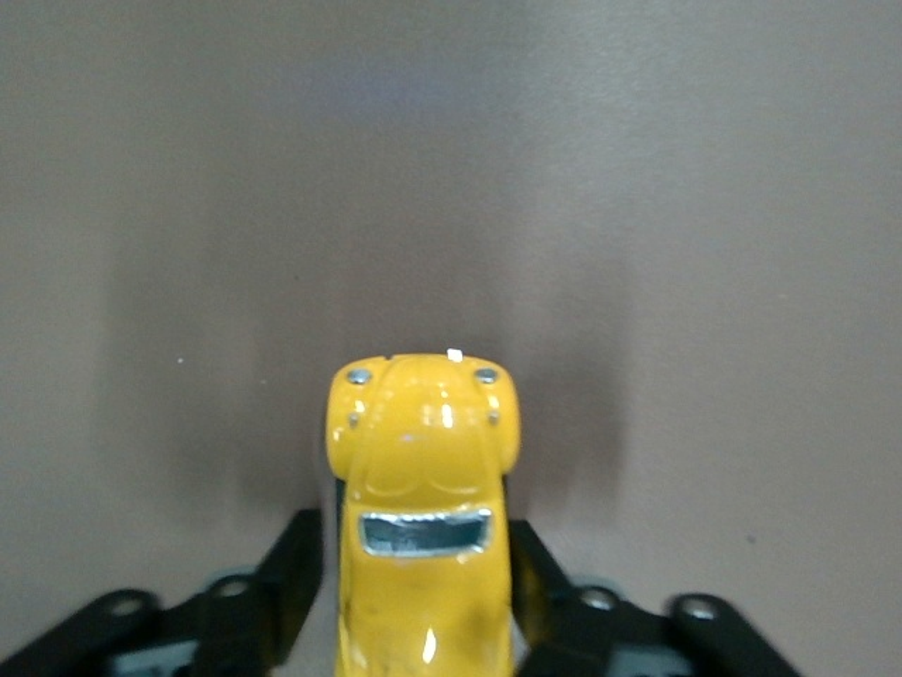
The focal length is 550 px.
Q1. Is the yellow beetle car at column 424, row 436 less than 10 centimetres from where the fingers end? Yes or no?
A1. Yes.

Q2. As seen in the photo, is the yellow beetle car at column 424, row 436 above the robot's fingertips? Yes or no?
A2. Yes.

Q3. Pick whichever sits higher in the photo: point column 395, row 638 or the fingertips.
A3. The fingertips.

